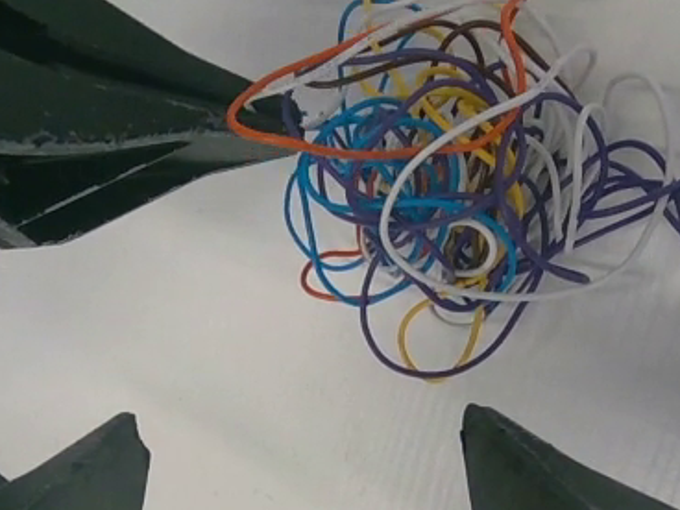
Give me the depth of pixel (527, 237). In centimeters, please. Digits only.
21.6
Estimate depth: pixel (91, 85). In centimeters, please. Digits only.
14.8
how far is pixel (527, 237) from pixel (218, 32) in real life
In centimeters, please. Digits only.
16.5
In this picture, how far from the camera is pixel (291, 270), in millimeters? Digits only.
281
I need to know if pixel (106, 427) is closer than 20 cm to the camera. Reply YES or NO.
YES
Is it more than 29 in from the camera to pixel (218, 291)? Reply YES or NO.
NO
